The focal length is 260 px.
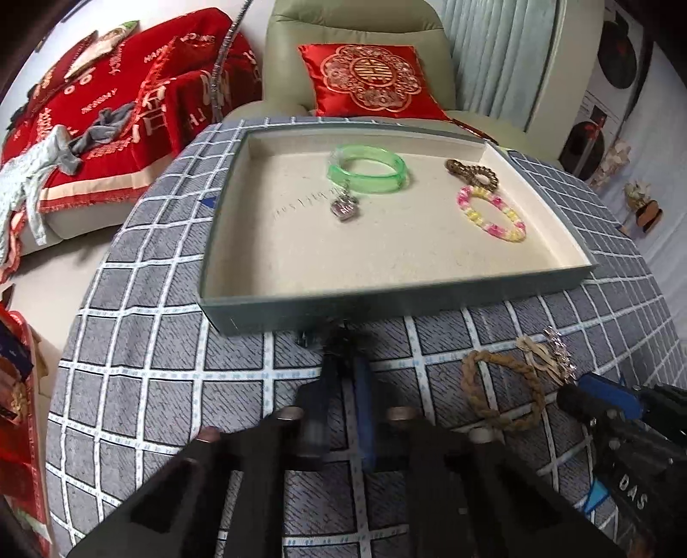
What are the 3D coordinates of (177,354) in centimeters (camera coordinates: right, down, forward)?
(-9.7, 3.5, 12.7)

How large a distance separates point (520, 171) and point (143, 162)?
884mm

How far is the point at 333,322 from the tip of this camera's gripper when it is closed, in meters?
0.021

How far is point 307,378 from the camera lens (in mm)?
127

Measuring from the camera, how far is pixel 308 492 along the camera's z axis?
94 millimetres

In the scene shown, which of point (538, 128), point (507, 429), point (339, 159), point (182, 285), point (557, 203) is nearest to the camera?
point (507, 429)

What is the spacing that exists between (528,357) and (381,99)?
30.26 inches

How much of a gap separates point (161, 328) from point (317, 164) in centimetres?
20.1

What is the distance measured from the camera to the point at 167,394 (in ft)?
0.372

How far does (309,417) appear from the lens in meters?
0.079

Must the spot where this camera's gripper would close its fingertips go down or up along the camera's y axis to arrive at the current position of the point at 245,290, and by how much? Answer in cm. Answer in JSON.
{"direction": "up", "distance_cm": 3.7}

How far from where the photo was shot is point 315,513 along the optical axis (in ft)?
0.291

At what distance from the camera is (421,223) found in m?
0.196

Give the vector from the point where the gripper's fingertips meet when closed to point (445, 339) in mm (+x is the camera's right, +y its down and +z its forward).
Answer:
(58, -8, 14)

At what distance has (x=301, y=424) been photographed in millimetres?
77

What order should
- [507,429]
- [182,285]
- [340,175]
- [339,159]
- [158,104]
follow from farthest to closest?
[158,104]
[339,159]
[340,175]
[182,285]
[507,429]

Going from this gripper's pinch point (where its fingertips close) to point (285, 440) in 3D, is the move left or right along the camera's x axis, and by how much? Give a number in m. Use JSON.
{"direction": "left", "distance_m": 0.018}

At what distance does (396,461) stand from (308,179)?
22.2 centimetres

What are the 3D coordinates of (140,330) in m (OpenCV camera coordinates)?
(-0.133, 0.024, 0.132)

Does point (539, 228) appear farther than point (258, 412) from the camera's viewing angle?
Yes

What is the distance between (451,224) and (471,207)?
3.8 centimetres

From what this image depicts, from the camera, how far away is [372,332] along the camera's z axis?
0.145m

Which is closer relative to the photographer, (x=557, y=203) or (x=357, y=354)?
(x=357, y=354)

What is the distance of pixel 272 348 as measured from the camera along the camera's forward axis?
0.135 meters

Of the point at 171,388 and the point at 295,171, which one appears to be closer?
the point at 171,388

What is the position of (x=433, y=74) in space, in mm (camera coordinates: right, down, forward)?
(341, -864, 738)

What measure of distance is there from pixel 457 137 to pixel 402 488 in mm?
344
